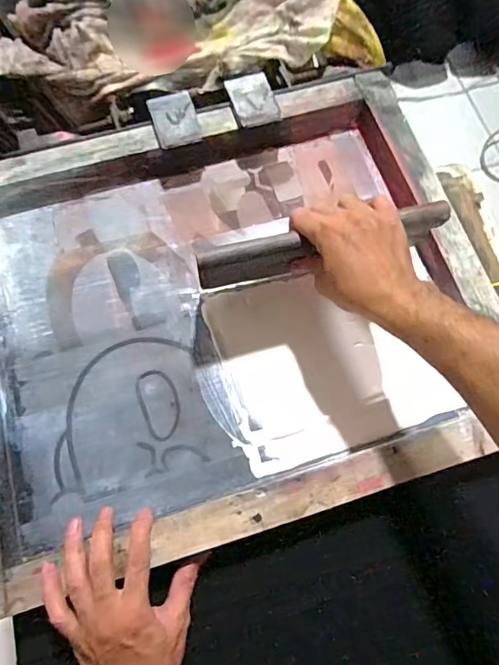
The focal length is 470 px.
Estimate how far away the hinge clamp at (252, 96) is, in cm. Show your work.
Edges: (245, 75), (262, 125)
Real span ≈ 6.4 cm
Span in pixels = √((262 − 245)² + (125 − 75)²) = 53 px
Depth = focal length × real span ÷ span in pixels = 470 × 6.4 ÷ 53 = 56.8 cm
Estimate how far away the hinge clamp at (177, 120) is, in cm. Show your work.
Edges: (167, 95), (182, 146)
Real span ≈ 6.4 cm
Span in pixels = √((182 − 167)² + (146 − 95)²) = 53 px
Depth = focal length × real span ÷ span in pixels = 470 × 6.4 ÷ 53 = 56.8 cm
